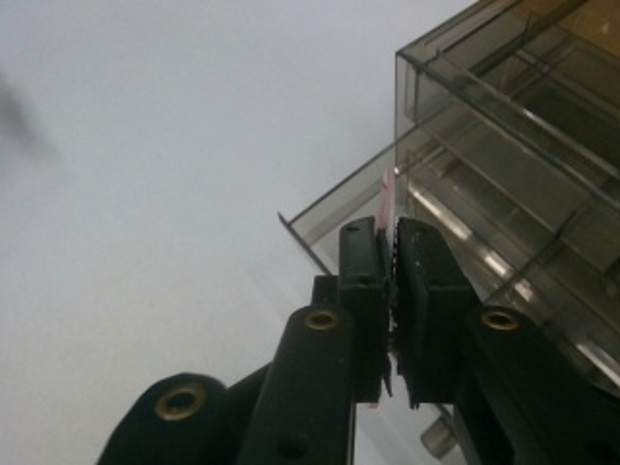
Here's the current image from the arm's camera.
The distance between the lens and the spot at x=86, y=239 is 26.8 cm.
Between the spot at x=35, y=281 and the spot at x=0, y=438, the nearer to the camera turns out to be the spot at x=0, y=438.
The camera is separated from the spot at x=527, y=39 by 18.4 cm.
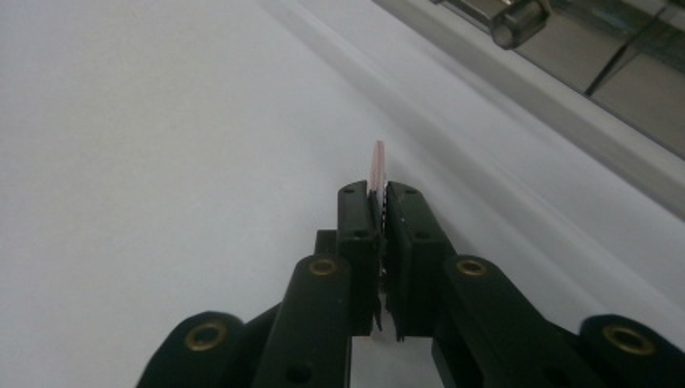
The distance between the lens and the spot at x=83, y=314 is 12.1 cm.
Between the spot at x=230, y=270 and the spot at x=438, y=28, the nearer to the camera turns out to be the spot at x=230, y=270.
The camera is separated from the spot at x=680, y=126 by 7.9 cm.
